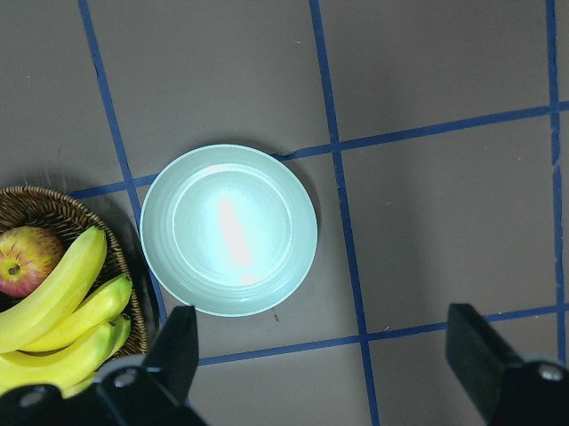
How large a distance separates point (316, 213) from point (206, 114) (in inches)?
6.49

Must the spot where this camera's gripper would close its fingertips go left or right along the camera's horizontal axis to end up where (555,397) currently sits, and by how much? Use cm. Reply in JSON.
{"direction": "right", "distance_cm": 4.6}

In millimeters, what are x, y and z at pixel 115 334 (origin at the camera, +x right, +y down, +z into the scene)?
(-190, 133, 448)

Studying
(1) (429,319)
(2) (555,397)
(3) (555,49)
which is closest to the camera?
(2) (555,397)

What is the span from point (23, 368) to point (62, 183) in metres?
0.203

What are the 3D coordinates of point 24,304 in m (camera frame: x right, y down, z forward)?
(-0.269, 0.094, 0.418)

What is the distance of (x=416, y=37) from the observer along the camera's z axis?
433 mm

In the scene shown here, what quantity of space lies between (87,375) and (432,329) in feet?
1.326

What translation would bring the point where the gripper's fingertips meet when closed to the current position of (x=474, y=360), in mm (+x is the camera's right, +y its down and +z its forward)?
(42, 5, -37)

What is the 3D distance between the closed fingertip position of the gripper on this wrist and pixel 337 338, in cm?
37.5

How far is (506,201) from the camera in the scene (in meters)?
0.470

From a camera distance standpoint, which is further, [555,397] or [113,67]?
[113,67]

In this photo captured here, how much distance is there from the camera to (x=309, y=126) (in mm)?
455

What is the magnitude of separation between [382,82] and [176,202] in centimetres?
26.1

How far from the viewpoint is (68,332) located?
44.0cm

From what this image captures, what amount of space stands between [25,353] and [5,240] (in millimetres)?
130

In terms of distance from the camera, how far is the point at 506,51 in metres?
0.435

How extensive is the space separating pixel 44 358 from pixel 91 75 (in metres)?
0.309

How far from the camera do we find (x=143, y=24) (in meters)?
0.435

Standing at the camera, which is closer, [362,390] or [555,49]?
[555,49]

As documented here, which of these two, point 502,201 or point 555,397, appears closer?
point 555,397

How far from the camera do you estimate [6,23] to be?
43.7cm

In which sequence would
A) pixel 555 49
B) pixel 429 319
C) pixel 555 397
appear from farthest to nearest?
pixel 429 319 > pixel 555 49 > pixel 555 397

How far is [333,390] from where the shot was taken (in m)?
0.528

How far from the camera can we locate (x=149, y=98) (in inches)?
17.78

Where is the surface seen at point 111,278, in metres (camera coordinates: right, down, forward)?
(-0.205, 0.076, 0.473)

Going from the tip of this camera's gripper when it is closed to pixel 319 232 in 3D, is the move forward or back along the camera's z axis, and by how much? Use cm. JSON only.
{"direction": "forward", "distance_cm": 32.2}
